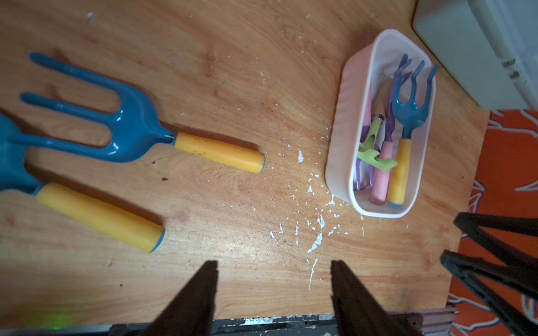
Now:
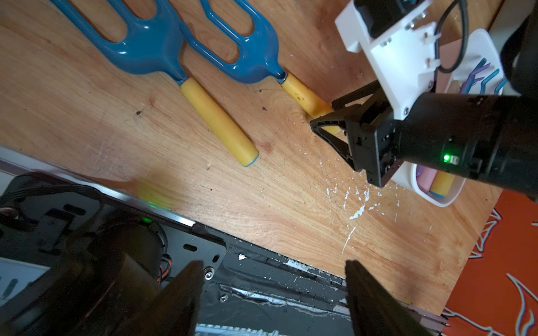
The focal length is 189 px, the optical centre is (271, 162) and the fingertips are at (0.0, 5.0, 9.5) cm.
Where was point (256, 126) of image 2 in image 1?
[159, 200]
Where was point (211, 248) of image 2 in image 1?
out of view
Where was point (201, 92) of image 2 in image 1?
[66, 192]
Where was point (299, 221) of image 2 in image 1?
[246, 277]
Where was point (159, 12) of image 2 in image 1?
out of view
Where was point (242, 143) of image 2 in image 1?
[133, 230]
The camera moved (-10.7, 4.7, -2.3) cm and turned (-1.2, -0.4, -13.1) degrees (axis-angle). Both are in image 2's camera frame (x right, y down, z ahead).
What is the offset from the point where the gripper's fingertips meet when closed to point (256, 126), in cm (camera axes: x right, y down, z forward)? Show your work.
Same point in image 1: (159, 200)
Lens distortion: small
With the camera's turn undone = (159, 200) rotated by (1.2, 0.4, 13.1) degrees = (156, 170)
Parallax in x = 156 - 256 = -100 px
Pixels from centre = 156 - 271 = -115 px
Depth = (focal length * move right - pixels from centre * move ahead) / parallax = (189 * (-10.7) - (-115) * (-2.3)) / (-100) = (-2022.3 - 264.5) / (-100) = -2286.8 / (-100) = 22.9 cm
Right of the camera: about -1.9 cm
Down from the camera: about -4.1 cm
From the fingertips = (right, down, depth) - fingertips = (-1.9, -4.1, 22.9) - (0.0, 5.0, 9.5) = (-1.9, -9.1, 13.4) cm
Between the fingers? no
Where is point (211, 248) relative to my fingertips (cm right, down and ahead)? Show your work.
Same point in image 1: out of view, so can't triangulate
Depth by eye: about 23.0 cm
Right of the camera: about -7.4 cm
Down from the camera: about 9.9 cm
From the fingertips = (right, down, depth) - fingertips = (-7.4, 9.9, 23.0) - (0.0, 5.0, 9.5) = (-7.4, 4.9, 13.5) cm
Between the fingers? no
